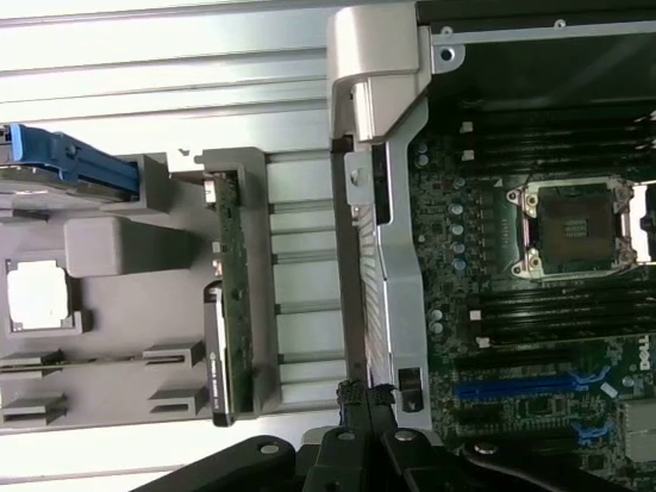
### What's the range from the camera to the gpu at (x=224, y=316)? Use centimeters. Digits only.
29.1

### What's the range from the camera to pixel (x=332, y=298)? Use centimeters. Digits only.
37.2

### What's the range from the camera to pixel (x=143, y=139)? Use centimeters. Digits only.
37.5

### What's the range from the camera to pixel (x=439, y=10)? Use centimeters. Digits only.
20.2

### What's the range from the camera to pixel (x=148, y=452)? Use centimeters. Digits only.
37.2

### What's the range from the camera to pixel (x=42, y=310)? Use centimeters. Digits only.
35.3

